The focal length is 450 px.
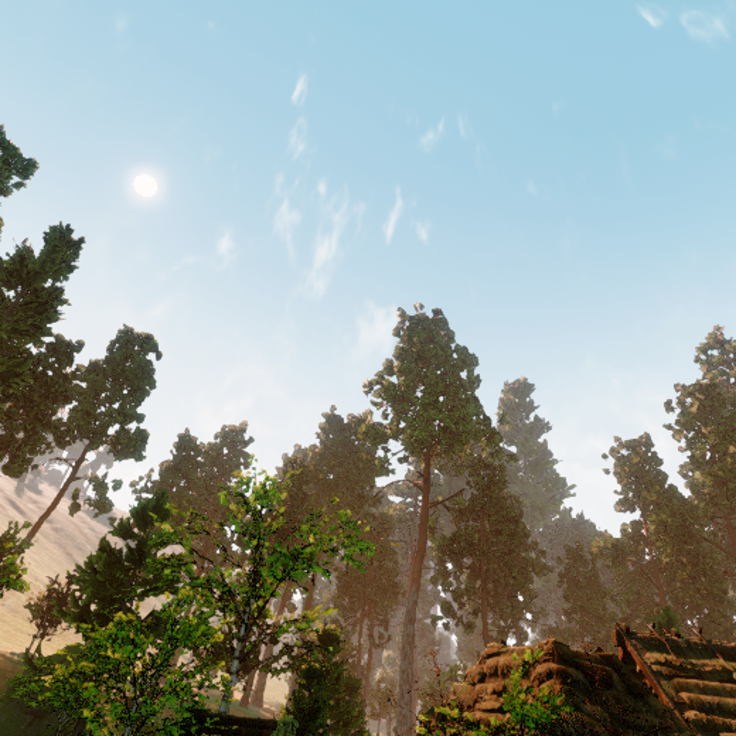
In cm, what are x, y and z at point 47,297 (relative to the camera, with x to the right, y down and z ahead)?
(-2810, -615, 3953)

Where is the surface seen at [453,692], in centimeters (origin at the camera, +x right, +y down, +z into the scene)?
(301, 1137, 1631)

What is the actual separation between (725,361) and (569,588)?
4247 centimetres

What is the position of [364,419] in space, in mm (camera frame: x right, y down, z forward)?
(-492, 7536, 66582)

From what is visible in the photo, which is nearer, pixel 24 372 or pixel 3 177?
pixel 24 372

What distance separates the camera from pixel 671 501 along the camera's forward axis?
2154 inches

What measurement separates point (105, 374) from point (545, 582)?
7280cm

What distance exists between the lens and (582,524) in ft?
252

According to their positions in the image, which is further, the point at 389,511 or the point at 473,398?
the point at 389,511

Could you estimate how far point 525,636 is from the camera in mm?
50154

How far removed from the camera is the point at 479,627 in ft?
240

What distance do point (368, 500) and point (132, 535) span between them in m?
35.1

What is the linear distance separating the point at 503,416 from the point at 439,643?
1567 inches

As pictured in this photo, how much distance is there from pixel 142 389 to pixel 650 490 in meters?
61.5

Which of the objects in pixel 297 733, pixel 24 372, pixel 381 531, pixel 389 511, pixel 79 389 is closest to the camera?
pixel 297 733

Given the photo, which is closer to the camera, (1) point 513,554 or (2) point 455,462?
(1) point 513,554

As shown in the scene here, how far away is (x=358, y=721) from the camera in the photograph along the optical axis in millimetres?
29133

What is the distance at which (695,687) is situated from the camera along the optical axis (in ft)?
56.8

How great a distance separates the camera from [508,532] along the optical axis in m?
50.2

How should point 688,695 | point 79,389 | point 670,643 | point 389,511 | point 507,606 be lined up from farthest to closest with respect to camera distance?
point 389,511, point 507,606, point 79,389, point 670,643, point 688,695

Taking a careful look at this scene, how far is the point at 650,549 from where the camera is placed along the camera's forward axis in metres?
56.1

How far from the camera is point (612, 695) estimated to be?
45.4 feet

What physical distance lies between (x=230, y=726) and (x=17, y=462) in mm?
36856
